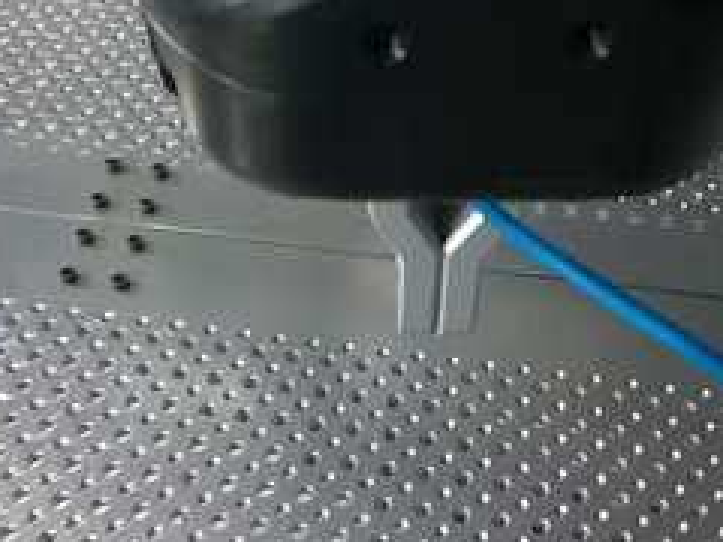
Compute the norm of the vector from the spot at (372,383) to the spot at (516,281).
Options: 24 centimetres | 11 centimetres
11 centimetres
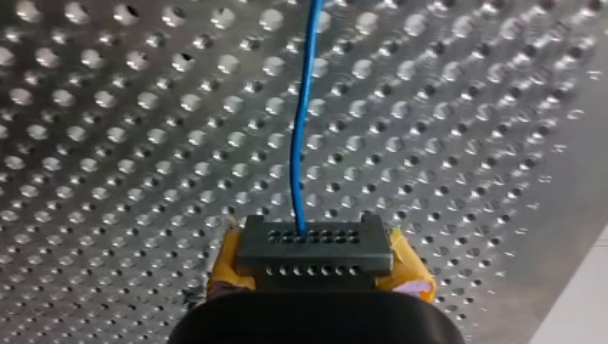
Compute the norm of the vector from the spot at (592,83) to the spot at (329,19).
Options: 12 centimetres | 25 centimetres
12 centimetres
